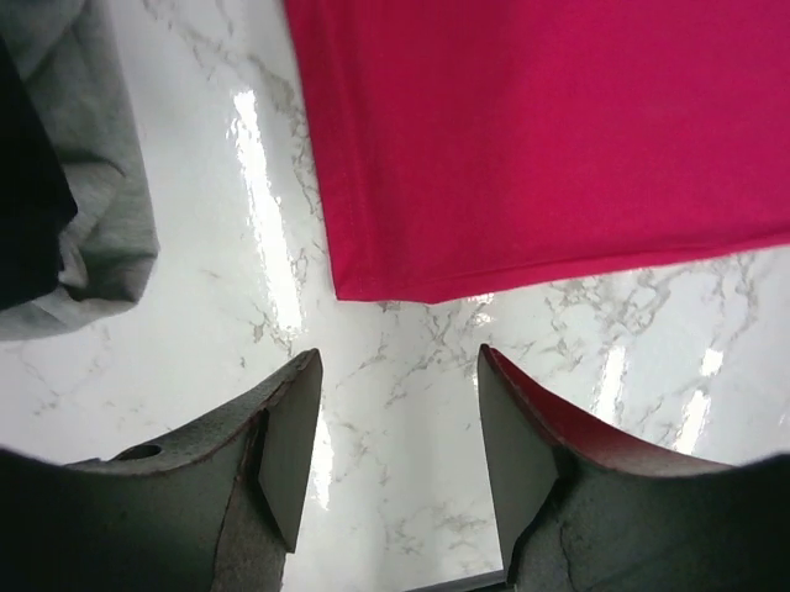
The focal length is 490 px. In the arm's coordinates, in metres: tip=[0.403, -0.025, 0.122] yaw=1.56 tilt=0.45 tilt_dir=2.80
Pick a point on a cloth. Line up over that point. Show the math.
Cloth: at (506, 144)
Going straight down, the gripper lands at: (366, 245)
Gap right in the picture: about 0.069 m
Gap up in the picture: about 0.047 m
Picture right, in the arm's axes = (cos(yaw), sin(yaw)) = (cos(1.56), sin(1.56)) = (0.011, 1.000)
Picture up, in the arm's axes = (-sin(yaw), cos(yaw)) = (-1.000, 0.011)
Move = gap right * picture right + gap up * picture up = 0.069 * (0.011, 1.000) + 0.047 * (-1.000, 0.011) = (-0.046, 0.070) m
Goal = tip + move = (0.403, -0.025) + (-0.046, 0.070) = (0.357, 0.045) m
Distance to move = sqrt((-0.046)^2 + 0.070^2) = 0.084 m
Lined up to begin with (within 0.02 m)? 0.084 >= 0.02, so no
